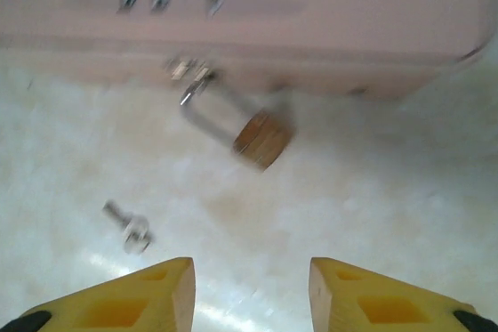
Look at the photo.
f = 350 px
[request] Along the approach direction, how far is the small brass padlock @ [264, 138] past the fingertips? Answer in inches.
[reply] 4.6
